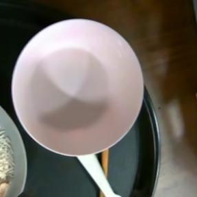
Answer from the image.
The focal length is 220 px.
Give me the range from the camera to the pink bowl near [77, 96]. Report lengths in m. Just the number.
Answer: 0.242
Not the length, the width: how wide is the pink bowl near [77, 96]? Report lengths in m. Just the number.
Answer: 0.118
